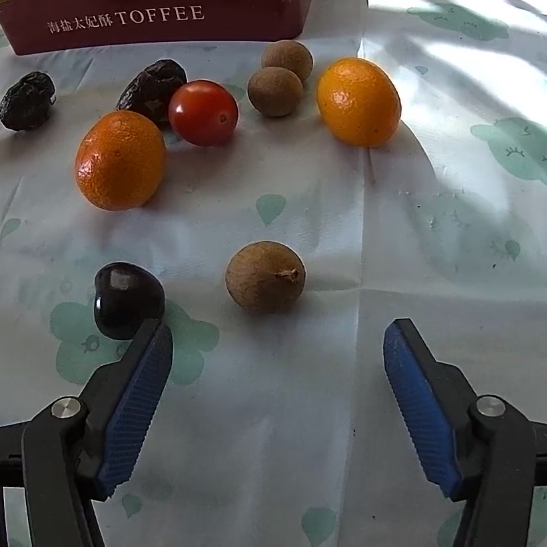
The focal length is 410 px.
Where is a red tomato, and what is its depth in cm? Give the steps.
Location: (204, 112)
Edge pixels: (168, 105), (237, 122)
Apparent size = √((237 − 168)² + (122 − 105)²) = 71 px
True size ≈ 3.1 cm
Depth = focal length × true size / apparent size = 410 × 3.1 / 71 = 17.9 cm
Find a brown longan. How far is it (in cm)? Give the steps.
Location: (266, 276)
Edge pixels: (224, 277), (305, 277)
Apparent size = 305 − 224 = 81 px
True size ≈ 2.6 cm
Depth = focal length × true size / apparent size = 410 × 2.6 / 81 = 13.2 cm
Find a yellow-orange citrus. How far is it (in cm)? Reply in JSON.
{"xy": [359, 102], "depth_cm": 15.8}
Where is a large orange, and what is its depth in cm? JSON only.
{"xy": [121, 161], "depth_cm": 14.4}
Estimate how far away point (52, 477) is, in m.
0.05
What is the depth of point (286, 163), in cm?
17.6
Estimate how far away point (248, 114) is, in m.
0.20
